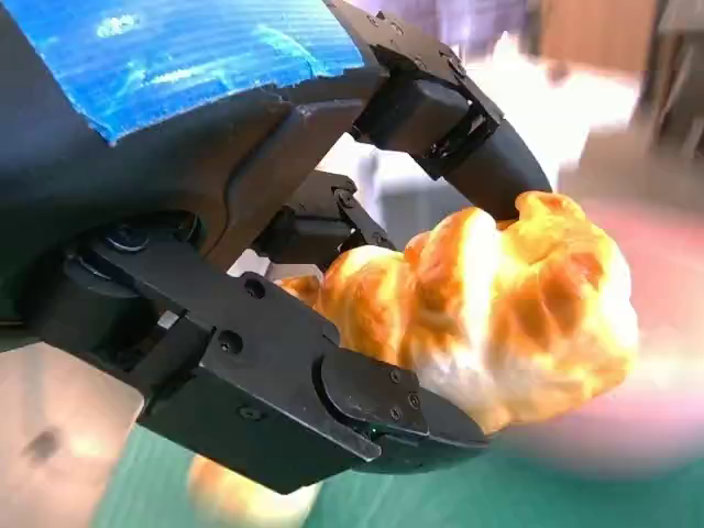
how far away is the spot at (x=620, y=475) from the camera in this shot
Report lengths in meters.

Estimated at 0.269 m.

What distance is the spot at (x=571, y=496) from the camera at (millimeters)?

The camera is 261 mm from the spot at (x=571, y=496).

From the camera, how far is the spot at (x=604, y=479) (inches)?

Approximately 10.6 in.

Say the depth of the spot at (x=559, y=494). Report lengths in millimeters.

Around 264 mm.

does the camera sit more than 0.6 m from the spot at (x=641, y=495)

no

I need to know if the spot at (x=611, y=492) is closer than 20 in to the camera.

yes

